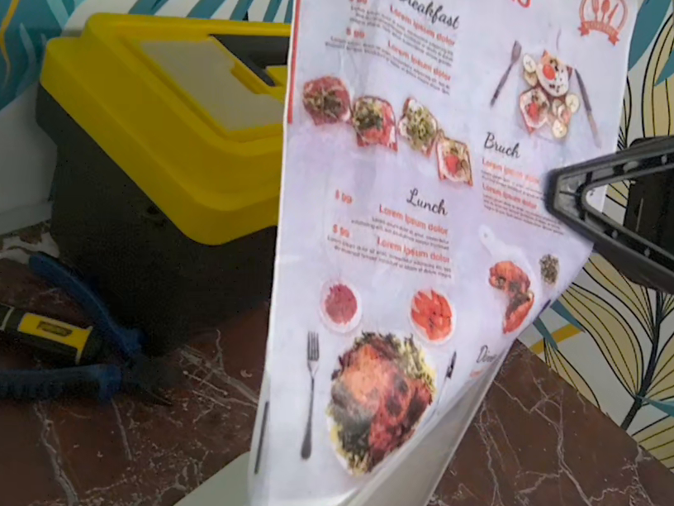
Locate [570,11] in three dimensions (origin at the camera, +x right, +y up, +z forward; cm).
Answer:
(9.3, 8.9, 21.8)

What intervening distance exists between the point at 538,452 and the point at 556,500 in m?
0.048

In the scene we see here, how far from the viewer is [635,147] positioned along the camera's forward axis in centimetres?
22.1

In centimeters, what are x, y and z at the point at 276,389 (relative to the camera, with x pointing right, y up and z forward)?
(-1.6, -3.6, 15.5)

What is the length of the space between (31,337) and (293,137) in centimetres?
29.5

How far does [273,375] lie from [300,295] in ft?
0.076

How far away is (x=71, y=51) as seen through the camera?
0.377 m

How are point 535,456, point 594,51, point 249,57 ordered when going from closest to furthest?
point 594,51 → point 249,57 → point 535,456

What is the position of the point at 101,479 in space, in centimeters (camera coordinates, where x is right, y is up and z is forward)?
(-14.7, -13.4, 35.3)

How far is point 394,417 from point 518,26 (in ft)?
0.463

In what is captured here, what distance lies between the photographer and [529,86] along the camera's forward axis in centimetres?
21.0

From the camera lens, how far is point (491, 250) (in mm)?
200

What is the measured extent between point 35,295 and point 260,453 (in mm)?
345

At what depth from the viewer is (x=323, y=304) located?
16.7 centimetres

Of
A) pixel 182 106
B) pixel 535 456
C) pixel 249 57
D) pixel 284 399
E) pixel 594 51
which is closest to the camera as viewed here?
pixel 284 399

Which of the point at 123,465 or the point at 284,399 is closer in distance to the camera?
the point at 284,399

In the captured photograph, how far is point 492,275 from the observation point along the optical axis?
0.651ft

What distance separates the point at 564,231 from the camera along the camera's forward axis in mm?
218

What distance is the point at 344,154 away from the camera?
0.174 meters

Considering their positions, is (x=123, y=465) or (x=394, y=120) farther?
(x=123, y=465)

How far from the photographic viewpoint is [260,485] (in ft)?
0.488

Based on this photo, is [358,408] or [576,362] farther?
[576,362]

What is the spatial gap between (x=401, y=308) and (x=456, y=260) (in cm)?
2.8
